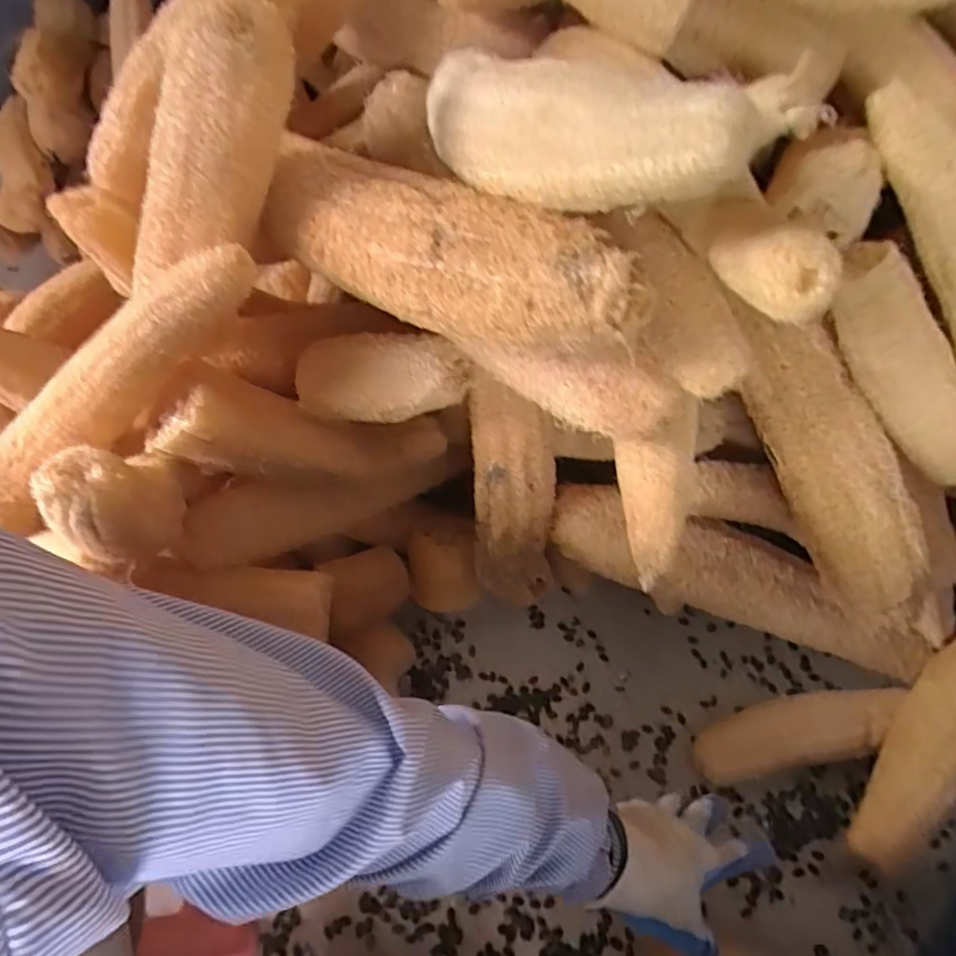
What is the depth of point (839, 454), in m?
0.49
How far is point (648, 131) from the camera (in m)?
0.33
